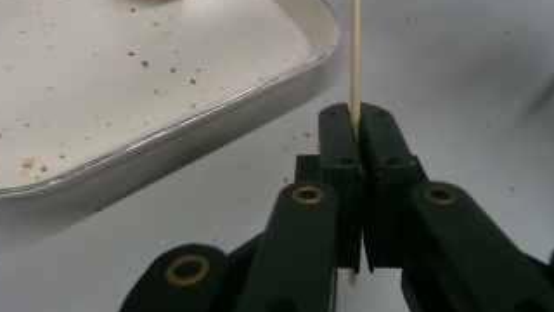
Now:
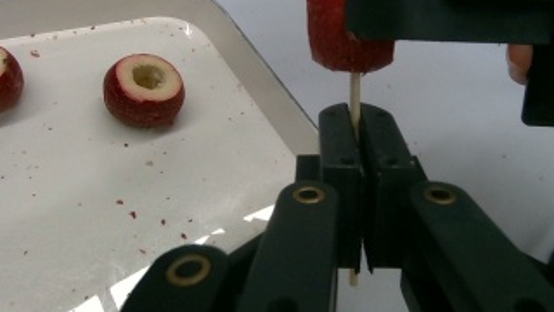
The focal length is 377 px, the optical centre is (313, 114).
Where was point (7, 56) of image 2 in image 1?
out of view
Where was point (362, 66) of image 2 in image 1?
moved
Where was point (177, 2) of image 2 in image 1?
out of view
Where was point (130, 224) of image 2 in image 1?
[143, 71]
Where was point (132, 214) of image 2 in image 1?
[144, 63]
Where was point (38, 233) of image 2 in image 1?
[60, 75]
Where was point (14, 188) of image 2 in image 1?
[33, 40]
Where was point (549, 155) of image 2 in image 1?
out of view
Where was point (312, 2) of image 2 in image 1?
moved
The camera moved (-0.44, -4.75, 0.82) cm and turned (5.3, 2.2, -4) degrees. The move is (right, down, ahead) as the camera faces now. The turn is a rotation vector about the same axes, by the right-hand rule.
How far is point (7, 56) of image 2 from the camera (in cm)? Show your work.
In image 1: out of view, so can't triangulate
Depth ≈ 13.8 cm
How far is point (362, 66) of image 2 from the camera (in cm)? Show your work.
In image 1: it moved, so can't triangulate
Depth ≈ 8.0 cm
